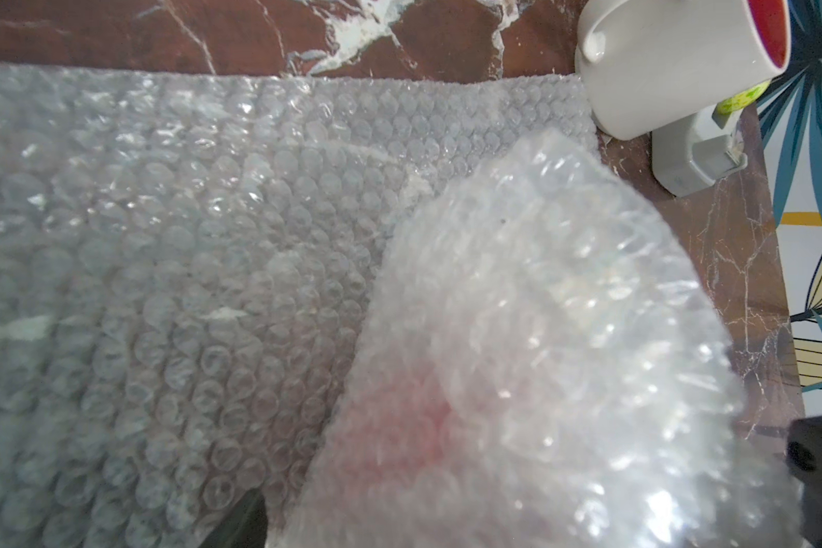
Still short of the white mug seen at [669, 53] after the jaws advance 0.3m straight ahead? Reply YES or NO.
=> NO
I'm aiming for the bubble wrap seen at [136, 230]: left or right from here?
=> left
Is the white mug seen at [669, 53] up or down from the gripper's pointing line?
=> up
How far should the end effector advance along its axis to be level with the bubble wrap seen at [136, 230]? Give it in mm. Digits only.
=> 44
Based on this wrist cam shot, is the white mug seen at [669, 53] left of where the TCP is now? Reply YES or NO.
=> NO
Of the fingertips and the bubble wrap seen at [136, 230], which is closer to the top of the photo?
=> the bubble wrap seen at [136, 230]
